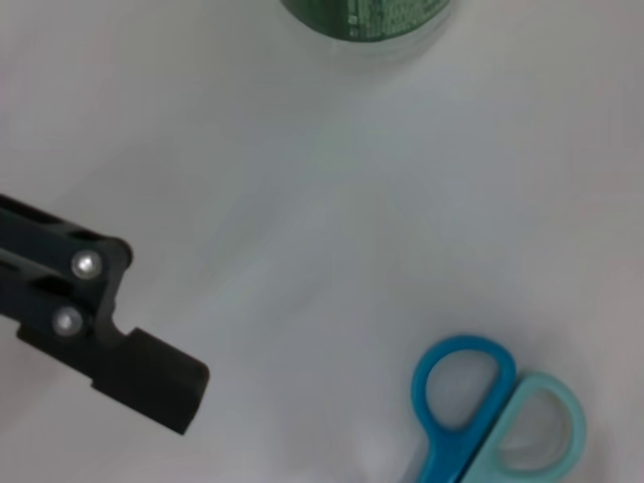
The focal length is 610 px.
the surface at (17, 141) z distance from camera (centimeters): 20
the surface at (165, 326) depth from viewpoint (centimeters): 20
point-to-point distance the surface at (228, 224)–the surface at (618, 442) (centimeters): 14
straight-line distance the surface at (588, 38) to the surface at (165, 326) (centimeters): 16
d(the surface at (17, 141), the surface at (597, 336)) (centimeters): 19
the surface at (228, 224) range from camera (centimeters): 20
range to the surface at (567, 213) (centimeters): 19
